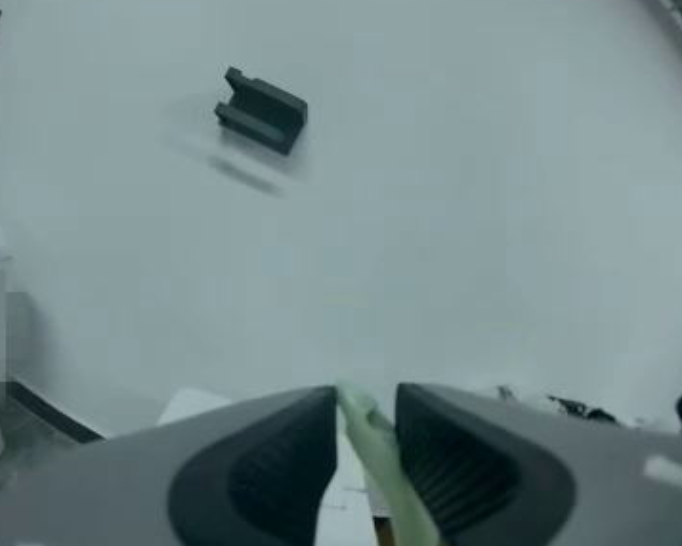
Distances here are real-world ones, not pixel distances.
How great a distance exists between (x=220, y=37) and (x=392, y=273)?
2.260 feet

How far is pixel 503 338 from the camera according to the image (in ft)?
2.424

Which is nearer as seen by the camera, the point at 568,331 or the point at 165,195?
the point at 165,195

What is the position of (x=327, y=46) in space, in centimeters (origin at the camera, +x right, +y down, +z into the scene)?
(-3.7, -51.0, 53.7)

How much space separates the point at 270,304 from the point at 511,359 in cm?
69.4

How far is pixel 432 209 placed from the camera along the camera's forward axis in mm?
641

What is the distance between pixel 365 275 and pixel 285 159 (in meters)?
0.318

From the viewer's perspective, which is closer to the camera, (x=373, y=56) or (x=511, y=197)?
(x=373, y=56)

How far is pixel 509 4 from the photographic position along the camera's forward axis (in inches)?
20.87

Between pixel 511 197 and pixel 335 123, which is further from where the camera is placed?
pixel 511 197

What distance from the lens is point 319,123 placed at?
0.578 meters

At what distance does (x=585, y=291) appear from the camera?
0.742 m

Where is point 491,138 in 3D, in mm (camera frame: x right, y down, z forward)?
(377, -334, 615)

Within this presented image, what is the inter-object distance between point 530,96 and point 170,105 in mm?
906

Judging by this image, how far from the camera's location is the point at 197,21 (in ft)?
1.617

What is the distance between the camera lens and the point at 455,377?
29.47 inches

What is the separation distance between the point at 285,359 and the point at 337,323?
0.155m

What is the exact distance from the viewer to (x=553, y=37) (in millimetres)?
559

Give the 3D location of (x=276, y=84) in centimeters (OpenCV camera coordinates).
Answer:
(-14.9, -41.2, 55.0)

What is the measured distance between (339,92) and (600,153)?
825 millimetres

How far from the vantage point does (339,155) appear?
598 mm
